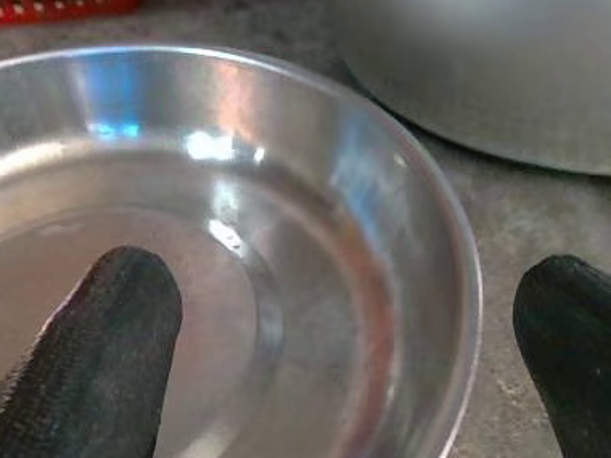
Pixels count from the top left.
For point 459,317 versus point 380,262, the deeper object is point 380,262.
Between point 211,306 and point 29,135, the one more in the foreground is point 211,306.
The distance separating point 118,76 and point 380,262 is roughly 102 millimetres.
